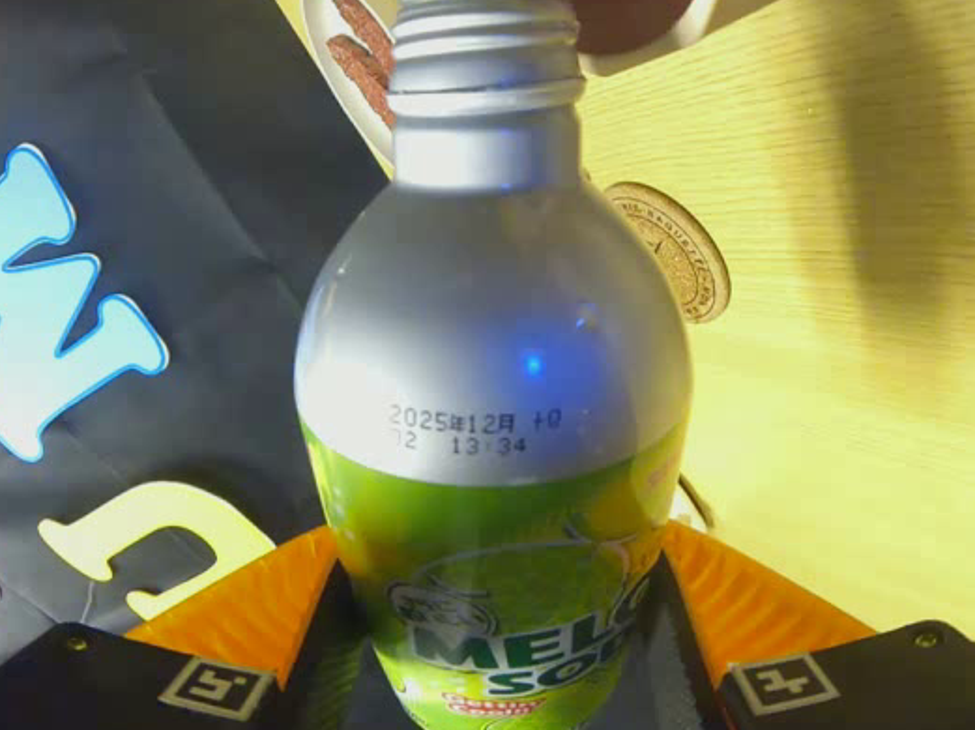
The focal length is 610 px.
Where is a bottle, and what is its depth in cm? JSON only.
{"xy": [491, 349], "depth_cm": 7.7}
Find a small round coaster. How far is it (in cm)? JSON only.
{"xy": [665, 227], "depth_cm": 34.1}
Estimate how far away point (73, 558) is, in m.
0.629
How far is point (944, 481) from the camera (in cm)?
25.8
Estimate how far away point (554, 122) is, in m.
0.084
